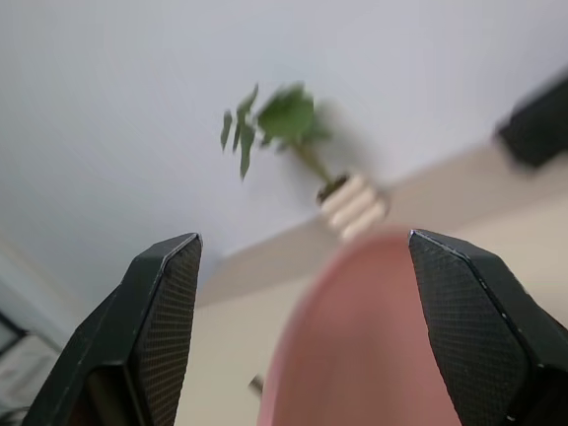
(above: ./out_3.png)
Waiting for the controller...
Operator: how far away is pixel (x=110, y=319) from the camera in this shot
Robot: 6.2 cm
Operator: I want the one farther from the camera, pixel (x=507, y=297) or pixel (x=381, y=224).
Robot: pixel (x=381, y=224)
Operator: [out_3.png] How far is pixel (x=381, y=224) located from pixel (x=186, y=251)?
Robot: 59.1 cm
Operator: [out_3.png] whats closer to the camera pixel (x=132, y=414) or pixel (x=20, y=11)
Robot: pixel (x=132, y=414)
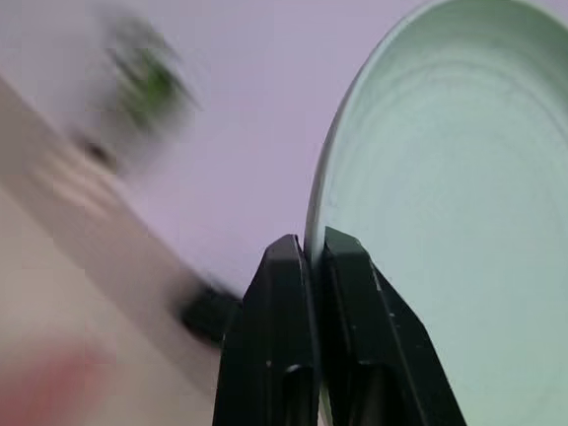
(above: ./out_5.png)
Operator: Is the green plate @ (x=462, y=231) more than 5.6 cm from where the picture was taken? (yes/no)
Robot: yes
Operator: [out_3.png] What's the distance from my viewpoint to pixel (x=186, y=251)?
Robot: 8.8 cm
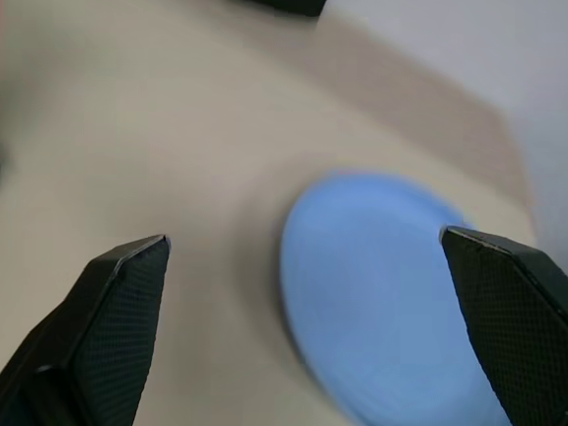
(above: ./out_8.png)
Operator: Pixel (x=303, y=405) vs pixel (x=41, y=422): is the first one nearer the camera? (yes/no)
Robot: no
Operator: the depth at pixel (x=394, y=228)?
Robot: 31.3 cm
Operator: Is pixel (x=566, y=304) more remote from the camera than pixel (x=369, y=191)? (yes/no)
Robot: no
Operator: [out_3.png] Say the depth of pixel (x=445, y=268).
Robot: 8.4 cm
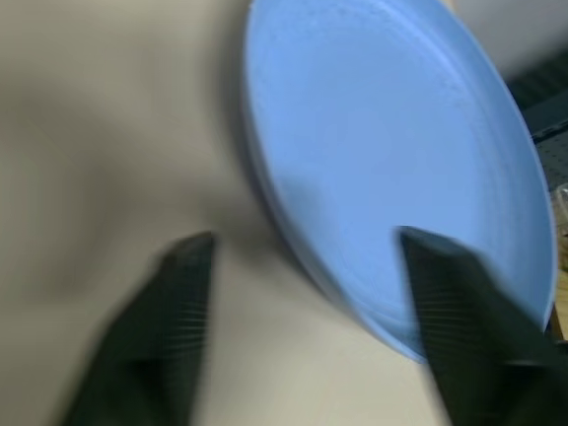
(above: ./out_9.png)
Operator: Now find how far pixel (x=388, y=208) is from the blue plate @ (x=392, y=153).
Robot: 3.1 cm
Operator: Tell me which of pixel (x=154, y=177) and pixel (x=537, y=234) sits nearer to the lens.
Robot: pixel (x=154, y=177)
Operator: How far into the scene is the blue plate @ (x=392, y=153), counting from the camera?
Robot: 19.4 cm
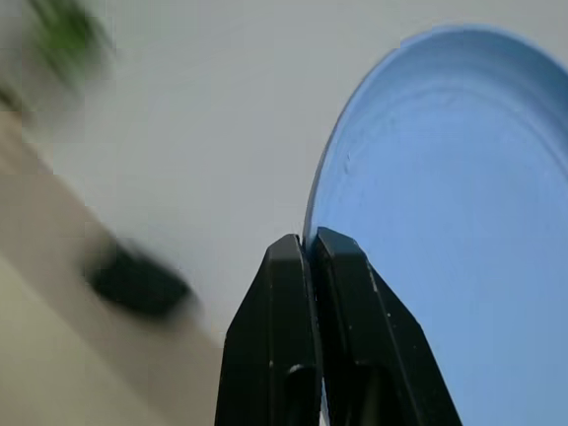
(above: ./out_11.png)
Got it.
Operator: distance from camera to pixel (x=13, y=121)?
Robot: 62.7 cm
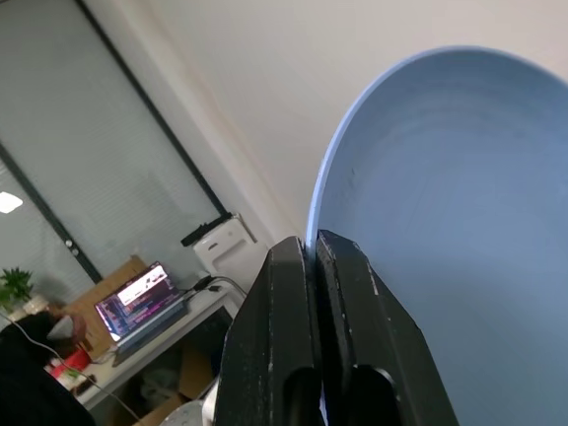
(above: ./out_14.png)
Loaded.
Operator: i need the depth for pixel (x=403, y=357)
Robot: 6.3 cm
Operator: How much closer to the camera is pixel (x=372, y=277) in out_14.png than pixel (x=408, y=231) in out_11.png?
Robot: 5.8 cm
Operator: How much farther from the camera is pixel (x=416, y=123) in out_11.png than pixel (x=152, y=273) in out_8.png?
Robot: 5.6 cm
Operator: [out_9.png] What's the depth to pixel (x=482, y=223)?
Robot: 22.5 cm
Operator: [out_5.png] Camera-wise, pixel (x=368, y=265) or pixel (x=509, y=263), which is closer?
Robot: pixel (x=368, y=265)
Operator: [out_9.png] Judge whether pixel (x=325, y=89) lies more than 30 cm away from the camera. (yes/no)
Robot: no
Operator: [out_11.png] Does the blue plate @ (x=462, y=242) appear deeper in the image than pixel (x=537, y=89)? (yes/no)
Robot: no
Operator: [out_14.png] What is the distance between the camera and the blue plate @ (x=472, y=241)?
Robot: 14.1 cm
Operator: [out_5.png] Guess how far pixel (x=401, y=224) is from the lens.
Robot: 13.0 cm
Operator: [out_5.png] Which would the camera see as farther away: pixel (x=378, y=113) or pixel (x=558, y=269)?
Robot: pixel (x=558, y=269)
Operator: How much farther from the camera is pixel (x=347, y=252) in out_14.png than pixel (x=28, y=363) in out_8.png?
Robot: 2.8 cm
